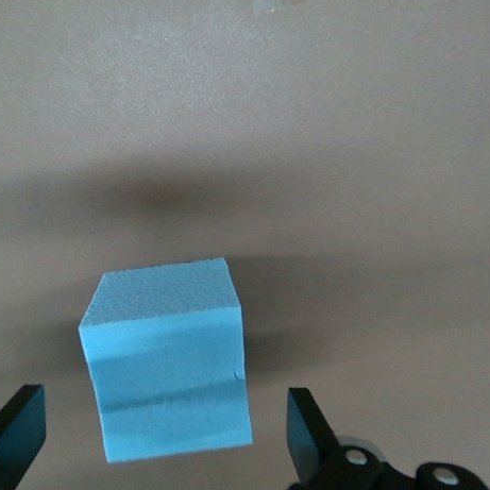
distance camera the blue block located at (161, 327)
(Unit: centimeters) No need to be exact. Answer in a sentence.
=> The blue block located at (161, 327) sits 15 centimeters from the camera.
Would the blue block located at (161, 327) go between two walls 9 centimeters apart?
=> Yes
